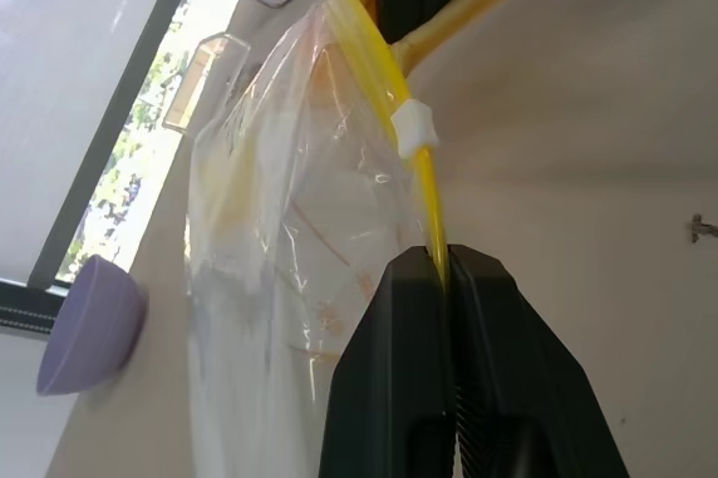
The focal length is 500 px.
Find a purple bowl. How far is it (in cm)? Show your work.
Pixel: (98, 320)
Opposite edges: (66, 392), (124, 271)
Size in pixels = √((124 − 66)² + (392 − 271)²) = 134 px
Real size ≈ 11.0 cm
Depth = focal length × real size ÷ size in pixels = 500 × 11.0 ÷ 134 = 41.0 cm
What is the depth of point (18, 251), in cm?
71.0
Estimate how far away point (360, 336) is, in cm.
7.1
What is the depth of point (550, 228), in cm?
14.9
